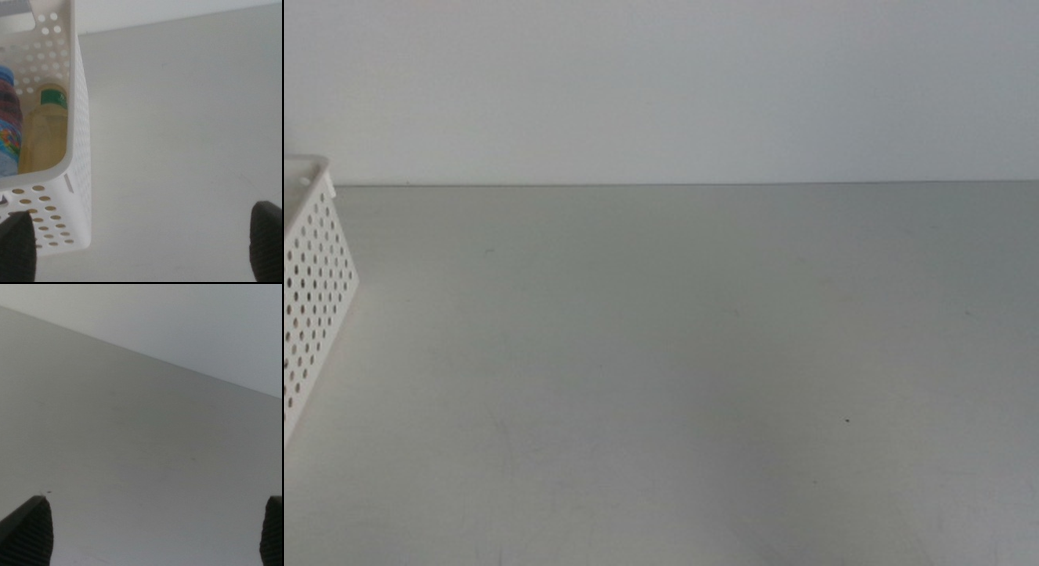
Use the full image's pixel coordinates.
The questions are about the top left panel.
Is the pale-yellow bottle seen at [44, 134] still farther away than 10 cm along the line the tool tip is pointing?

yes

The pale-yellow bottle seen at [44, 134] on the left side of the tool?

yes

